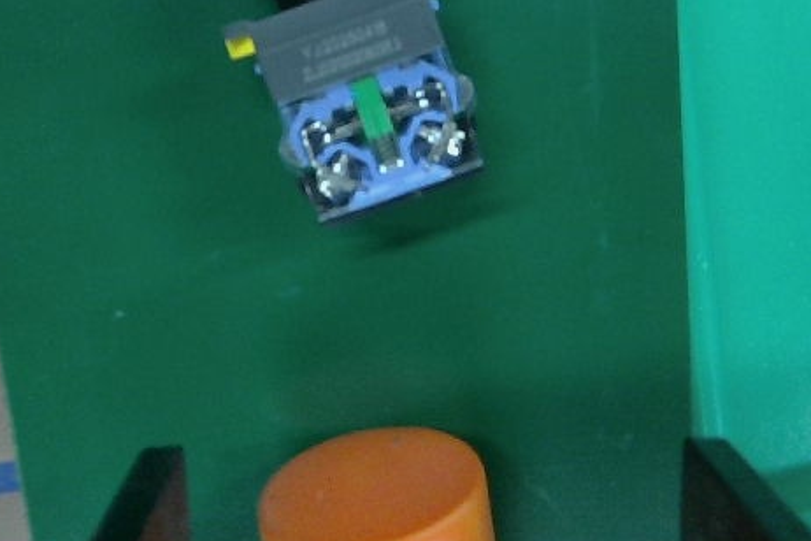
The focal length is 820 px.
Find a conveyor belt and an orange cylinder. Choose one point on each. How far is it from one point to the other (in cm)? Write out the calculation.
Conveyor belt: at (104, 271), depth ≈ 16.9 cm
Orange cylinder: at (374, 490), depth ≈ 15.7 cm
Offset across the image ≈ 6.9 cm
Depth offset = 16.9 - 15.7 = 1.2 cm
Straight-line distance = sqrt(offset across the image^2 + depth offset^2) = sqrt(6.9^2 + 1.2^2) = 7.0 cm
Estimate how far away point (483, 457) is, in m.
0.179
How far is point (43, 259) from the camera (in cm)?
16.7
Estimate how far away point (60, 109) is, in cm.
16.3
